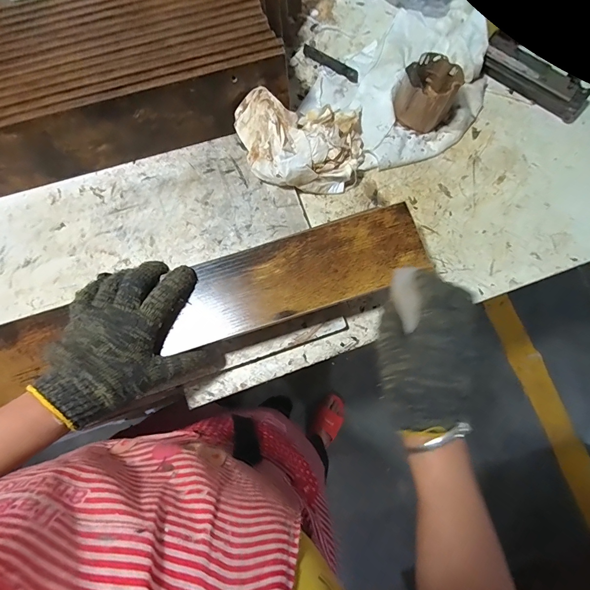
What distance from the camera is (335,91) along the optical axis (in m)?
0.506

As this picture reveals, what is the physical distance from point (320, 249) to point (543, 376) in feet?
4.167

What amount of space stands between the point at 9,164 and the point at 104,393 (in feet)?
1.098

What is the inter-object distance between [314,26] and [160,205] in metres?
0.371

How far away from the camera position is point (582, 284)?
144.1 cm

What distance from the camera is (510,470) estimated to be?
1.239 metres

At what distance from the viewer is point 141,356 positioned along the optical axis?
12.89 inches

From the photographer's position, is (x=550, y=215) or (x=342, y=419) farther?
(x=342, y=419)

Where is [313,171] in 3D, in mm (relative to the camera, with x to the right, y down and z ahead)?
(23, -156, 439)

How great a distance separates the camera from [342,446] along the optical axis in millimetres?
1247

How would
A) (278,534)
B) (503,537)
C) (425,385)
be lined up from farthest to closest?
(503,537) > (425,385) > (278,534)

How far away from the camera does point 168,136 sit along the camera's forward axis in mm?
458

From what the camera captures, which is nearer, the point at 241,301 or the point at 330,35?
the point at 241,301

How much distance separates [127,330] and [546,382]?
141.6 cm

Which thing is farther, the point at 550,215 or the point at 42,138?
the point at 550,215

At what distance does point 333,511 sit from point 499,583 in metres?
1.045

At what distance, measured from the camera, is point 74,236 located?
45.1cm

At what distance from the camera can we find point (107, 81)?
40.2 cm

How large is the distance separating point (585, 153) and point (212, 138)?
20.40 inches

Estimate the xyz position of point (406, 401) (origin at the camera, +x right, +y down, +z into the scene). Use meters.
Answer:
(0.098, 0.093, 0.306)

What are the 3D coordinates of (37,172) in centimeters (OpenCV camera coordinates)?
(-33.2, -15.8, 45.0)

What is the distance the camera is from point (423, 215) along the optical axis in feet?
1.536

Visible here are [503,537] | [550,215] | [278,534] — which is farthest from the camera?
[503,537]
